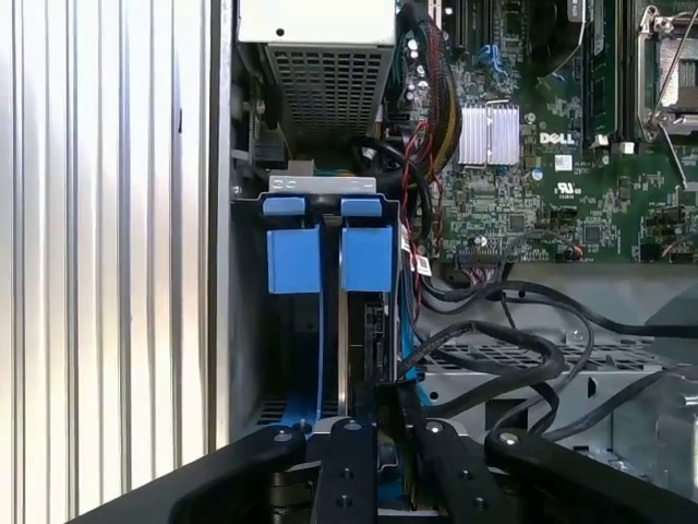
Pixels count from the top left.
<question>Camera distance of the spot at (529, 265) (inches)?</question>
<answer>roughly 13.2 in</answer>
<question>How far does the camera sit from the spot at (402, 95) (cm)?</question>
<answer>roughly 31.7 cm</answer>
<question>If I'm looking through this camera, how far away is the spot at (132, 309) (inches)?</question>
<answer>roughly 12.5 in</answer>
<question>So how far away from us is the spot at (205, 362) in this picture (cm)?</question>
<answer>roughly 32.1 cm</answer>
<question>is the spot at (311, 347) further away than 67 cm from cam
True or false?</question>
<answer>false</answer>
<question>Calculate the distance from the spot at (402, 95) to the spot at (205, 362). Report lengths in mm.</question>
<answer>roughly 246 mm</answer>
